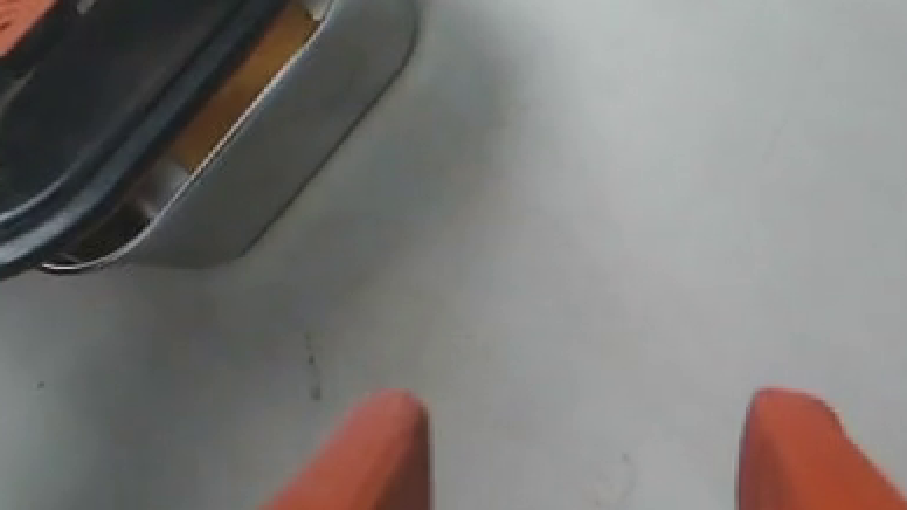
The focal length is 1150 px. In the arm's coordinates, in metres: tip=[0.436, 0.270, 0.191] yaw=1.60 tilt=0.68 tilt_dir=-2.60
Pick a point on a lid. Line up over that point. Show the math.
Lid: pixel (19, 54)
Going straight down, the gripper lands at: (868, 456)
Gap right in the image ≈ -0.236 m
Gap up in the image ≈ 0.115 m
Image right, in the arm's axes = (cos(yaw), sin(yaw)) = (cos(1.60), sin(1.60)) = (-0.029, 1.000)
Image up, in the arm's axes = (-sin(yaw), cos(yaw)) = (-1.000, -0.029)
Move = gap right × image right + gap up × image up = -0.236 × (-0.029, 1.000) + 0.115 × (-1.000, -0.029) = (-0.108, -0.239) m
Goal = tip + move = (0.436, 0.270) + (-0.108, -0.239) = (0.328, 0.031) m
Distance to move = √((-0.108)² + (-0.239)²) = 0.262 m
Lined up to begin with (within 0.02 m)? 0.262 ≥ 0.02, so no
